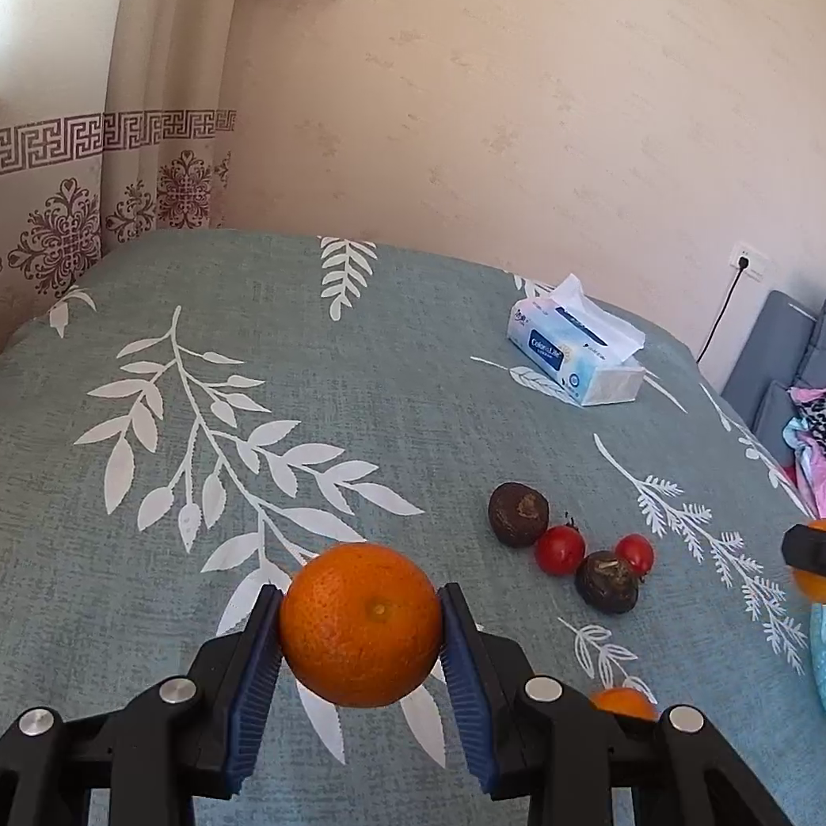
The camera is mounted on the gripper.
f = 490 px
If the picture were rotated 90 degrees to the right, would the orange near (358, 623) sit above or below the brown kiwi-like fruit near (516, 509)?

above

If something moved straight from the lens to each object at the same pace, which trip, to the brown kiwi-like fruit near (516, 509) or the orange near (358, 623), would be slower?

the brown kiwi-like fruit

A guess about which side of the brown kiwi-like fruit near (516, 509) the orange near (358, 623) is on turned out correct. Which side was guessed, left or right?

left

